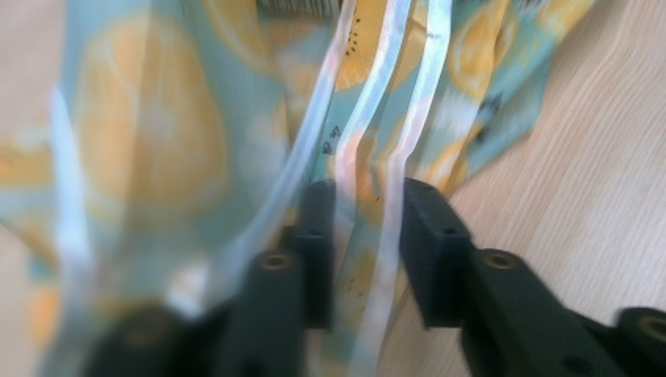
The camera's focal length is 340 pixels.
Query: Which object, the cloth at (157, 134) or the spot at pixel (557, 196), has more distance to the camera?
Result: the spot at pixel (557, 196)
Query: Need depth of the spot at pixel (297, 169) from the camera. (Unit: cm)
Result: 12.3 centimeters
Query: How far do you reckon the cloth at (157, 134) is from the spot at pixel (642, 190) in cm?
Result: 16.3 centimeters
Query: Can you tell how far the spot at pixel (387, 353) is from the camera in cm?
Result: 12.0 centimeters
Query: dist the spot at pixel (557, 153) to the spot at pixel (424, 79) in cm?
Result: 6.3 centimeters
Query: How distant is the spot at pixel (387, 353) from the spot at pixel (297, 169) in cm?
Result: 7.3 centimeters
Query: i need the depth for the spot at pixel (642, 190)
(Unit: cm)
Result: 12.4 centimeters
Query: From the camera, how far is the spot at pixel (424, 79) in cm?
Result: 11.6 centimeters
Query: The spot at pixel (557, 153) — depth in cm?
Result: 13.2 centimeters
